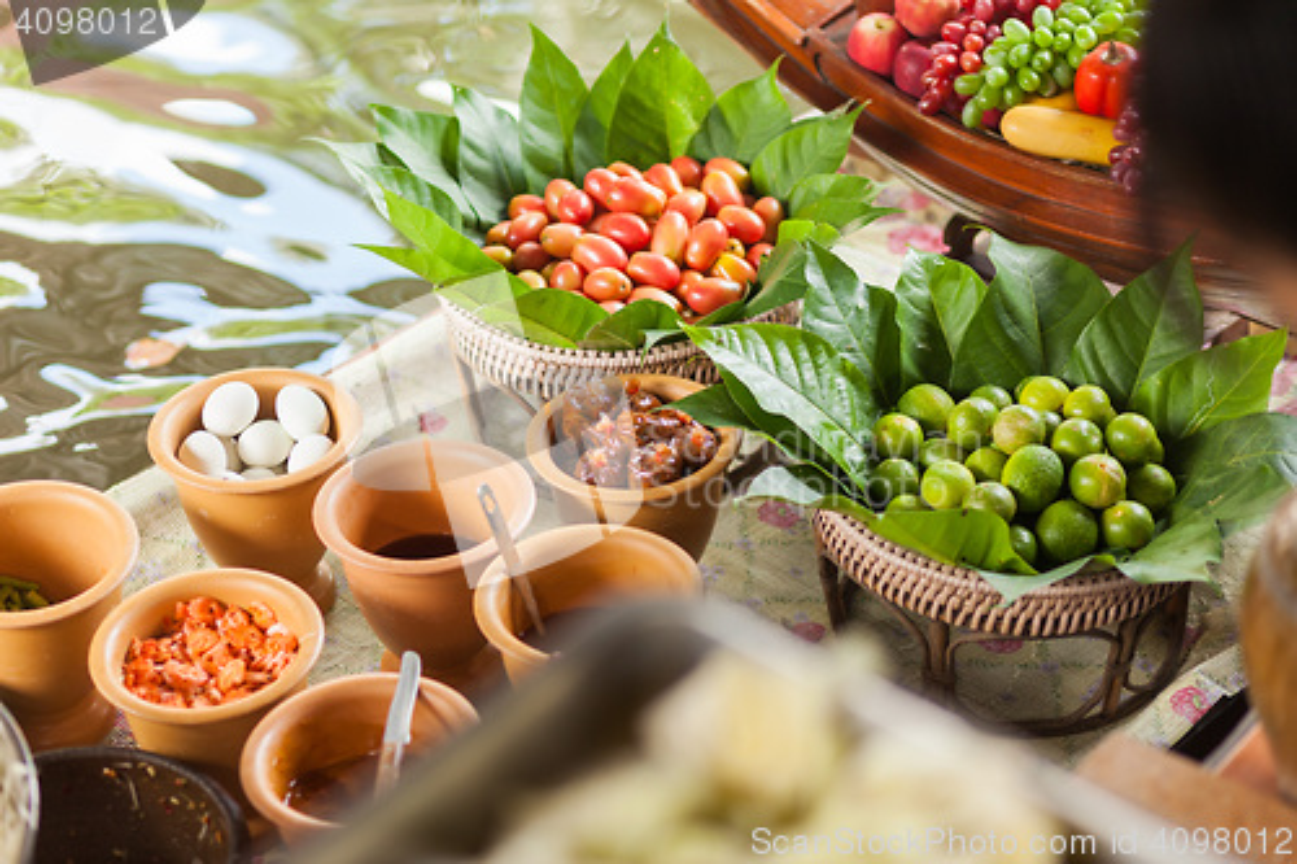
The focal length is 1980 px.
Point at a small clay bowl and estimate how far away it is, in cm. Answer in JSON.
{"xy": [416, 512], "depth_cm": 136.9}
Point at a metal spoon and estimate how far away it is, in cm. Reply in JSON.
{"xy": [509, 556], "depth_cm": 125.4}
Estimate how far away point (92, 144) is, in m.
2.044
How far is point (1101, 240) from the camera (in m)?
1.640
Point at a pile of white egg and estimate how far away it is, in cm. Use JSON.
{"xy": [258, 437], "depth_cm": 140.7}
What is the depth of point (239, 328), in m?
1.800
